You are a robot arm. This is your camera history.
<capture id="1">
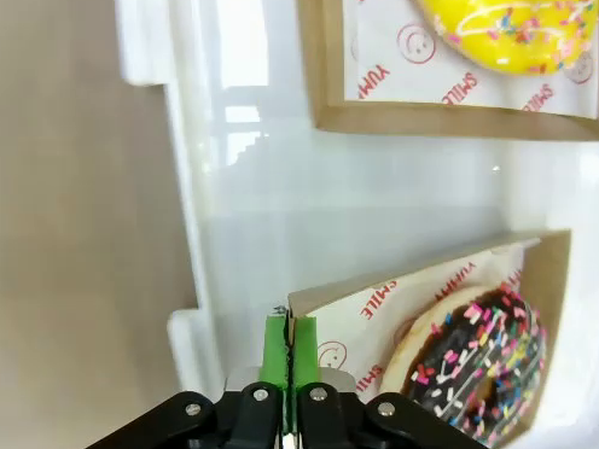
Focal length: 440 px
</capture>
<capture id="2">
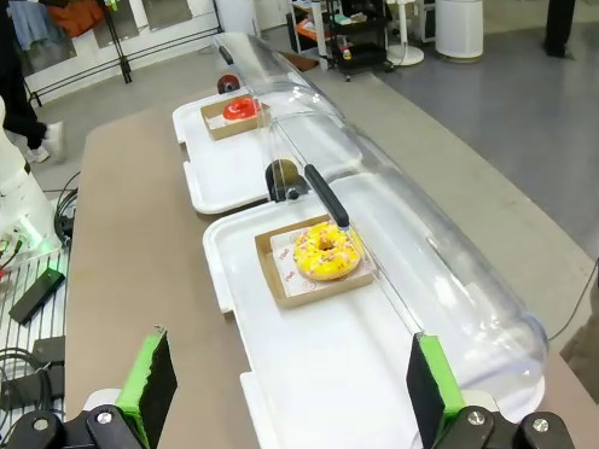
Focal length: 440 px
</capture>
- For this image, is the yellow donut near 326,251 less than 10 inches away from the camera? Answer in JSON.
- {"answer": false}
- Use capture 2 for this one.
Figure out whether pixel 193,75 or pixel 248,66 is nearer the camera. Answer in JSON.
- {"answer": "pixel 248,66"}
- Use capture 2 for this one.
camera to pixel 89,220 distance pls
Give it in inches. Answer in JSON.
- {"answer_in": 30.6}
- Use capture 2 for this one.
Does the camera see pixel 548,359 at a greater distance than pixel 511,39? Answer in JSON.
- {"answer": false}
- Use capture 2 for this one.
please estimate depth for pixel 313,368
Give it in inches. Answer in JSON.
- {"answer_in": 19.1}
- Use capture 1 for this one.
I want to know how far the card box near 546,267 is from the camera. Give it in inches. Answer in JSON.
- {"answer_in": 7.6}
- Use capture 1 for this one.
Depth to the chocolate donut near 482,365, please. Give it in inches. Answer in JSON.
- {"answer_in": 6.7}
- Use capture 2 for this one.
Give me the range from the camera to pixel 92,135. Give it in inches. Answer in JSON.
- {"answer_in": 41.9}
